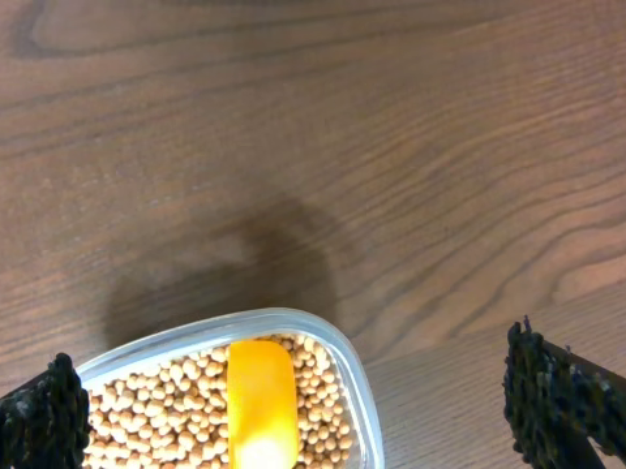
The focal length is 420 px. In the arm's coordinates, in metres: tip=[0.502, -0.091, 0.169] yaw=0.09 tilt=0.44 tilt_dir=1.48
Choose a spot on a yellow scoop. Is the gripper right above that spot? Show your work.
Yellow scoop: at (264, 440)
Going straight down, the gripper lands at: (260, 304)
Error right in the picture ≈ 0.000 m
Error up in the picture ≈ -0.052 m
Picture right, in the arm's axes = (cos(yaw), sin(yaw)) = (cos(0.09), sin(0.09)) = (0.996, 0.090)
Picture up, in the arm's axes = (-sin(yaw), cos(yaw)) = (-0.090, 0.996)
Move = error right · picture right + error up · picture up = 0.000 · (0.996, 0.090) + (-0.052) · (-0.090, 0.996) = (0.005, -0.052) m
New position = tip + move = (0.502, -0.091) + (0.005, -0.052) = (0.507, -0.143) m
Length of the move = √(0.005² + (-0.052)²) = 0.052 m
Lined up (within 0.02 m)? 0.052 ≥ 0.02, so no
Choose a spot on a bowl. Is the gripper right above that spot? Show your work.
Bowl: at (192, 338)
Going straight down, the gripper lands at: (260, 304)
Error right in the picture ≈ -0.032 m
Error up in the picture ≈ -0.015 m
Picture right, in the arm's axes = (cos(yaw), sin(yaw)) = (cos(0.09), sin(0.09)) = (0.996, 0.090)
Picture up, in the arm's axes = (-sin(yaw), cos(yaw)) = (-0.090, 0.996)
Move = error right · picture right + error up · picture up = -0.032 · (0.996, 0.090) + (-0.015) · (-0.090, 0.996) = (-0.031, -0.018) m
New position = tip + move = (0.502, -0.091) + (-0.031, -0.018) = (0.471, -0.109) m
Length of the move = √((-0.031)² + (-0.018)²) = 0.036 m
Lined up (within 0.02 m)? 0.036 ≥ 0.02, so no
